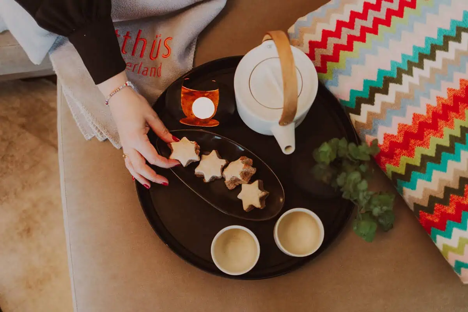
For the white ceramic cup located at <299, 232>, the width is 8 centimetres.
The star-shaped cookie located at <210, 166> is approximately 5 centimetres in width.
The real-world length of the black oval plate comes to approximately 25 centimetres.
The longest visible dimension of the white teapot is 20 centimetres.
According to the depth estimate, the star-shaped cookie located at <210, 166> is 76 centimetres from the camera.
